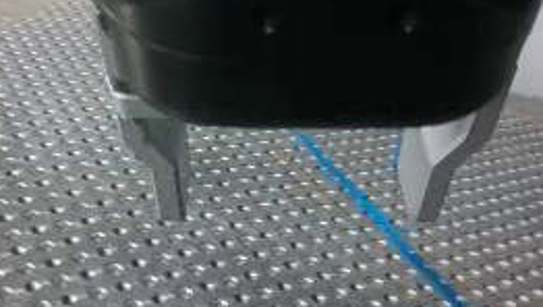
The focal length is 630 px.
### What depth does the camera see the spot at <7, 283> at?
It's about 12.3 in away.

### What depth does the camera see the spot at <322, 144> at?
It's about 20.1 in away.

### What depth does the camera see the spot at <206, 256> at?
It's about 14.3 in away.

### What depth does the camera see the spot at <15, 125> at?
It's about 17.1 in away.

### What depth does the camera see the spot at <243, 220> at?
It's about 15.7 in away.

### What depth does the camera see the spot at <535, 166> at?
It's about 22.1 in away.

